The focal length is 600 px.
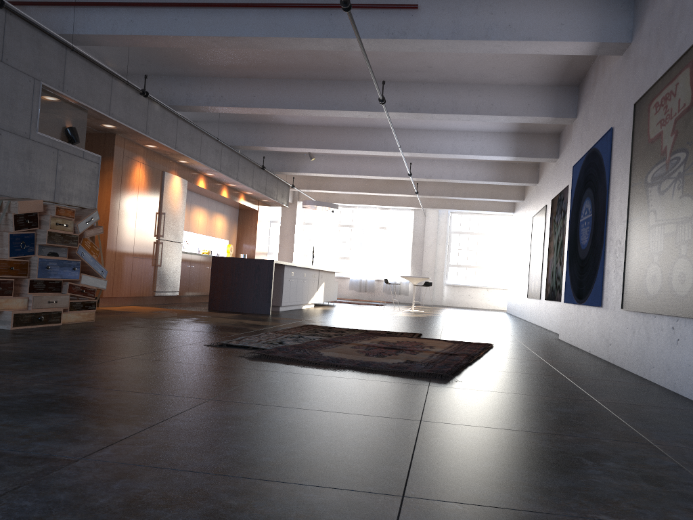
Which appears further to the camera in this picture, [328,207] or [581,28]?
[328,207]

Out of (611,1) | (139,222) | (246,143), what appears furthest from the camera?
(246,143)

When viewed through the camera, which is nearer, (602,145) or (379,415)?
(379,415)

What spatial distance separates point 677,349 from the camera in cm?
459

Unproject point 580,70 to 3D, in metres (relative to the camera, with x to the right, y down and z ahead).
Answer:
(3.03, -2.94, 8.71)

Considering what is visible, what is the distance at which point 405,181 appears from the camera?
60.4ft

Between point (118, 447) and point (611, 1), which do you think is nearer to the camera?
point (118, 447)

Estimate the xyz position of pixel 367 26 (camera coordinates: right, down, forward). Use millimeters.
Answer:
(-51, -2836, 6883)

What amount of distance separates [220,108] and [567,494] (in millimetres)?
9533

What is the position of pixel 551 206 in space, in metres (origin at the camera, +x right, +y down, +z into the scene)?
(3.78, -1.41, 12.59)

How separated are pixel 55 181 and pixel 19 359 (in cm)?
400

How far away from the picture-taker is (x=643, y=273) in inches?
216

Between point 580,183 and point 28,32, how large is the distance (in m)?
7.25

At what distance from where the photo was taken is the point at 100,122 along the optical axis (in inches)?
340

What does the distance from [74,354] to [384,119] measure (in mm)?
8830

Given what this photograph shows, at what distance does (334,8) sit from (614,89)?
11.2 ft

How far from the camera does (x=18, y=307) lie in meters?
5.78

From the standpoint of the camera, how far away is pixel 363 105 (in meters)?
9.81

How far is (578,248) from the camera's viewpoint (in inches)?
332

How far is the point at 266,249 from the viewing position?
17190 mm

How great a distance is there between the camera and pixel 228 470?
2.02m

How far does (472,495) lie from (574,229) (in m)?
7.49

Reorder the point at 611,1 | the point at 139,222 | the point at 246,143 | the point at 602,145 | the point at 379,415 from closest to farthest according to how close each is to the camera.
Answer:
the point at 379,415
the point at 611,1
the point at 602,145
the point at 139,222
the point at 246,143
